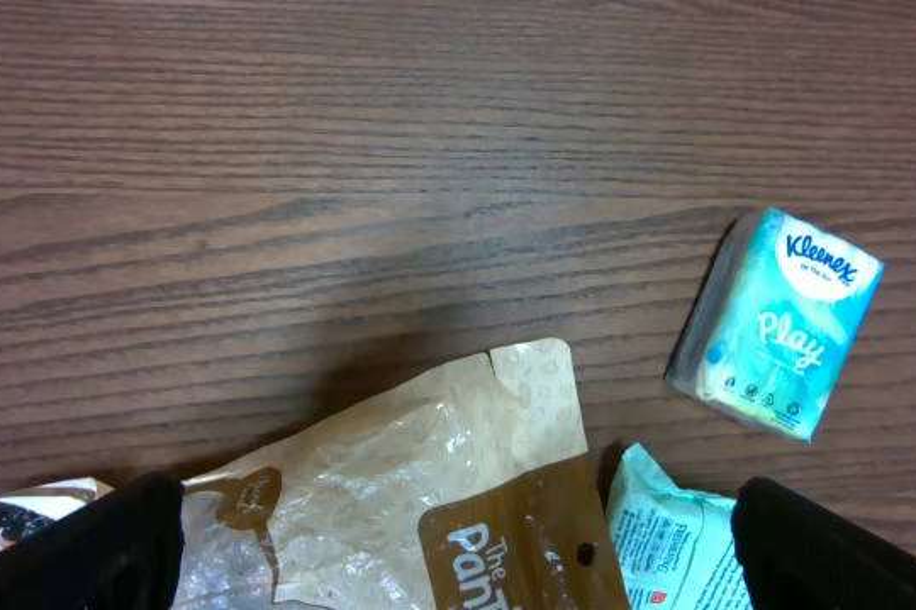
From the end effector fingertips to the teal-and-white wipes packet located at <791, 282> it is 15.9 cm.
